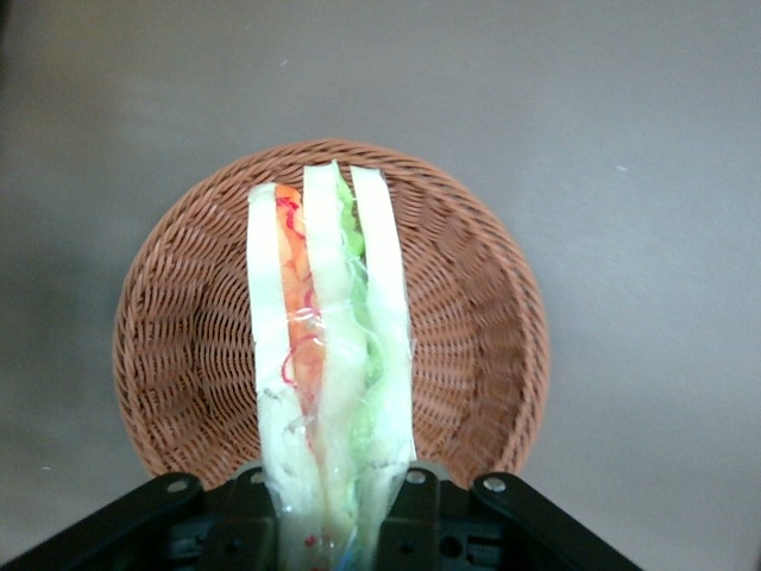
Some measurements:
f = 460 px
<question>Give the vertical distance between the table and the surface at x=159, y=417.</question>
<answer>Approximately 4.2 cm.</answer>
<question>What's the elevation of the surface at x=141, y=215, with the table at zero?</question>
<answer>Approximately 0.0 cm.</answer>
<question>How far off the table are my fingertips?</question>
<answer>Approximately 19.7 cm.</answer>
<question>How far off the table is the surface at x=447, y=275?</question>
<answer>Approximately 1.5 cm.</answer>
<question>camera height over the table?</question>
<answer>Approximately 35.5 cm.</answer>
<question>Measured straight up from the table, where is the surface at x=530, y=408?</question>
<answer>Approximately 5.8 cm.</answer>
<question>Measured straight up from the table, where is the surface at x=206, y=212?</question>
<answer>Approximately 4.6 cm.</answer>
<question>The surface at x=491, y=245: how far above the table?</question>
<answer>Approximately 6.1 cm.</answer>
